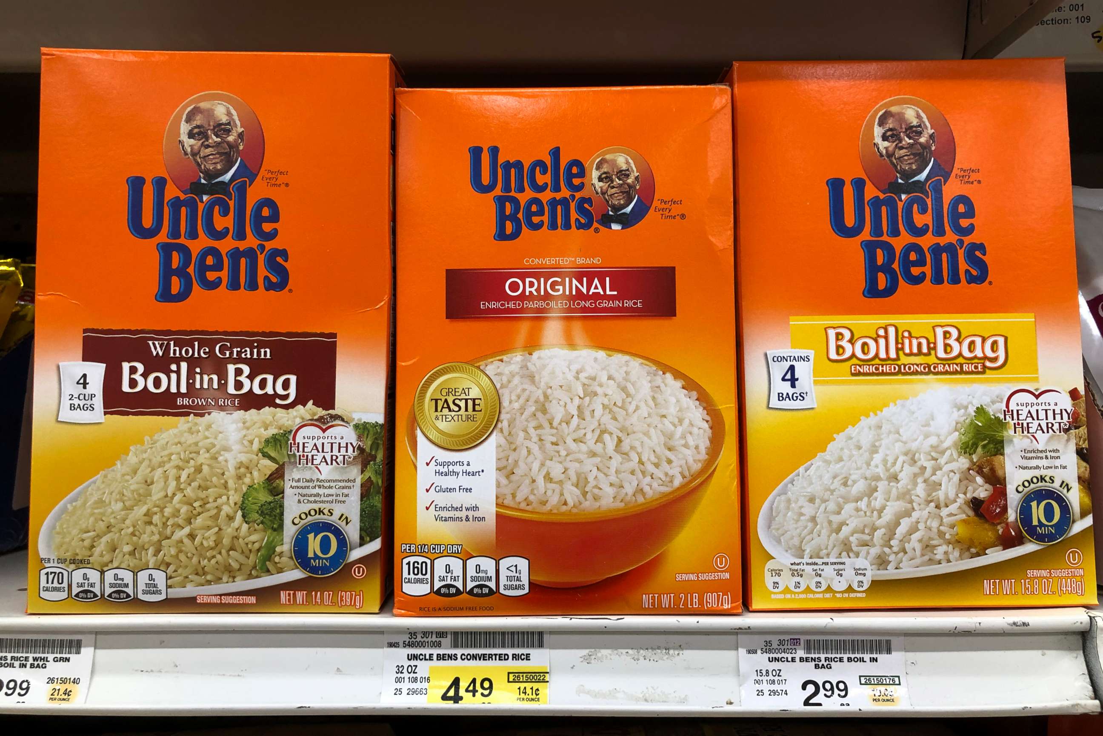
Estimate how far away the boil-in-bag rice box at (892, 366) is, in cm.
39.1
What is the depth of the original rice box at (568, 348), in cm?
38.7
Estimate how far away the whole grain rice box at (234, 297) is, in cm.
38.7
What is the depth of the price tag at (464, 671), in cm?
37.3
